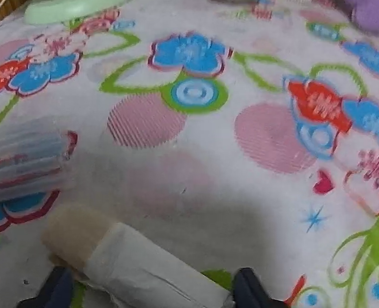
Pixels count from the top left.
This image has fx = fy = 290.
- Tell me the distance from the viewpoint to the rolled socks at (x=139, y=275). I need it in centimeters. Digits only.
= 10.8
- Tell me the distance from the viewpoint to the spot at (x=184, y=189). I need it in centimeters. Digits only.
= 15.8
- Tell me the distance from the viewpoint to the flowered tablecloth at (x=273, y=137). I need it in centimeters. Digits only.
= 18.6
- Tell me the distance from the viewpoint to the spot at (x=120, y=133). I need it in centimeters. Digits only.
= 18.7
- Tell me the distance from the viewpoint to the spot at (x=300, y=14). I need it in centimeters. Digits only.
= 35.3
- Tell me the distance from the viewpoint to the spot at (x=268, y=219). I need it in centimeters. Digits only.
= 14.6
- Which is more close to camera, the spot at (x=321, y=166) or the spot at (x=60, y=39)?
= spot at (x=321, y=166)
